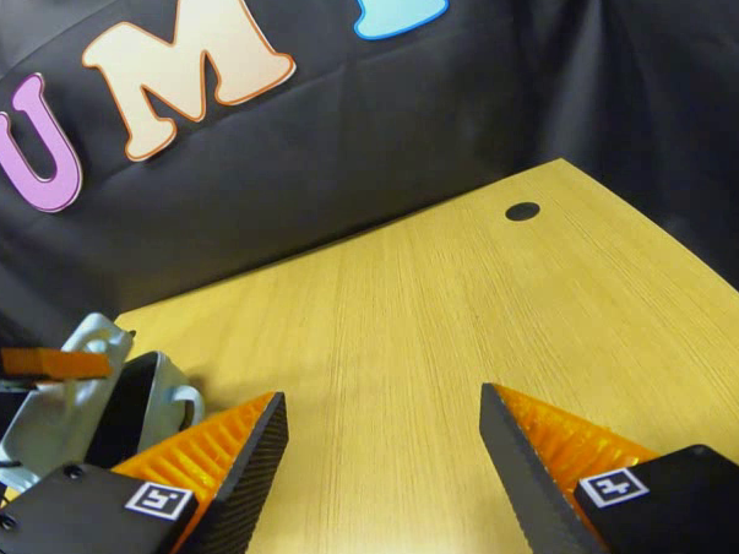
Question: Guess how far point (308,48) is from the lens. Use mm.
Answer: Somewhere near 554 mm.

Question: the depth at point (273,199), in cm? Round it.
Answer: The depth is 70 cm.

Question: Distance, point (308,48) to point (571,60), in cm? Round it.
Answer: Around 51 cm.

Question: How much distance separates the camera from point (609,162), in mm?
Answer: That's 714 mm.

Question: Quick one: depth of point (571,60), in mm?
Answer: Its depth is about 591 mm.

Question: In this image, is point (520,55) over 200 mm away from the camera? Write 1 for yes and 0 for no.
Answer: 1

